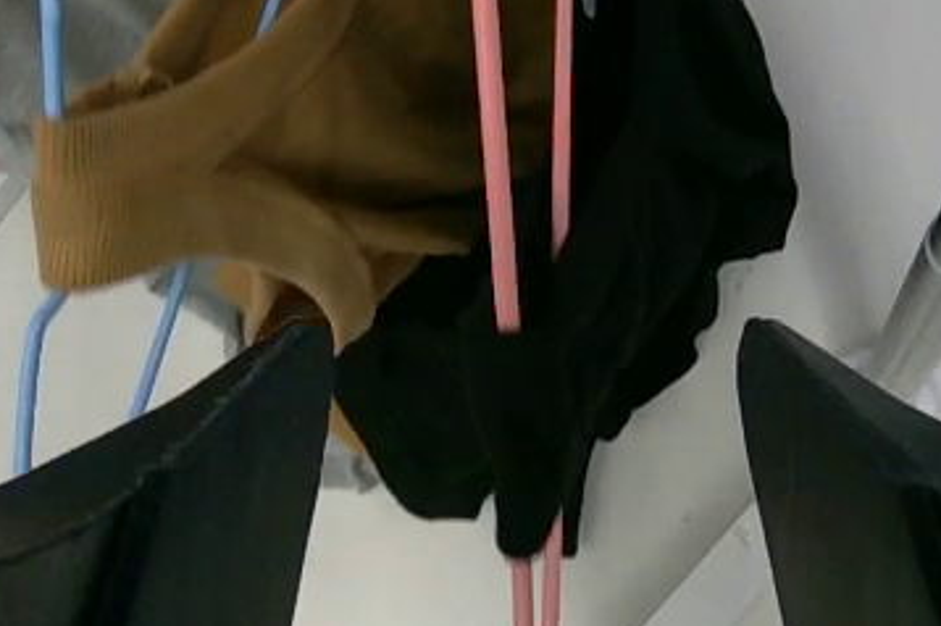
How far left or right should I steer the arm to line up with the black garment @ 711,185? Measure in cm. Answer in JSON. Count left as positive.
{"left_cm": -7.4}
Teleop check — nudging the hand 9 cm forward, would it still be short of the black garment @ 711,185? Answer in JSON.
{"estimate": true}
